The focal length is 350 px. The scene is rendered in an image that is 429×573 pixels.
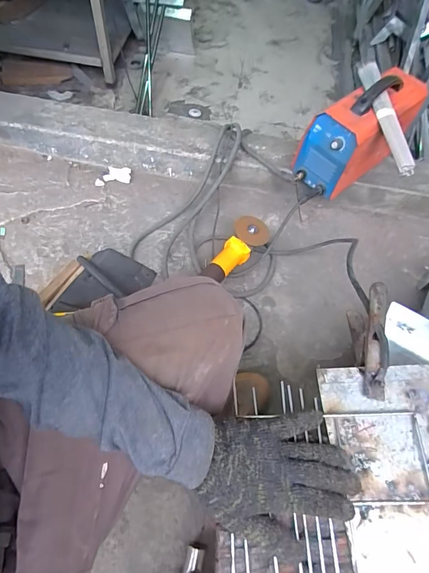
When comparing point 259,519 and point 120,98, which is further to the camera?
point 120,98

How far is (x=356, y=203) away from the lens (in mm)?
1098

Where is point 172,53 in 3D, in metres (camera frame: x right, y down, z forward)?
(-0.237, -1.294, 1.961)

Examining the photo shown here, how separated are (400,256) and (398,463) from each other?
77.5 cm

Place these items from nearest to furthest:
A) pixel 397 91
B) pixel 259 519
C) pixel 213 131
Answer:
pixel 259 519 → pixel 397 91 → pixel 213 131

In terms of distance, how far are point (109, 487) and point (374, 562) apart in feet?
0.932

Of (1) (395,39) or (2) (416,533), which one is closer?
(2) (416,533)

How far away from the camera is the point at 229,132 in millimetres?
1082

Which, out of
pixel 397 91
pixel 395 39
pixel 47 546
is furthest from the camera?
pixel 395 39

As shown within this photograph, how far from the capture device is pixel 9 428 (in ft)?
1.162

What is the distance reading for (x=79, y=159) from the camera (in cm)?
111.3

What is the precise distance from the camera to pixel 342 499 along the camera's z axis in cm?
36.3

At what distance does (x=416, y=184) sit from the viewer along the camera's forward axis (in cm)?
105.2

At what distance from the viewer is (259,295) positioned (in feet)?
3.113

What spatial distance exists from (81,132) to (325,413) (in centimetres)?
102.3

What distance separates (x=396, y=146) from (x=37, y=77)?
1.764 meters

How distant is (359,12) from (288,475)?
97.19 inches

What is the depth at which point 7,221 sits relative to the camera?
3.334ft

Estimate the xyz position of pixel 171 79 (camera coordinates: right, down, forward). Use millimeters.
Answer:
(-231, -1108, 1885)

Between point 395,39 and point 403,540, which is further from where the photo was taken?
point 395,39

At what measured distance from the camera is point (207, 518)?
2.321 feet

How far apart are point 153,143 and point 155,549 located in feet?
3.374

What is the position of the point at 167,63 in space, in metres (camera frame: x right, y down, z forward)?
(-0.254, -1.190, 1.883)
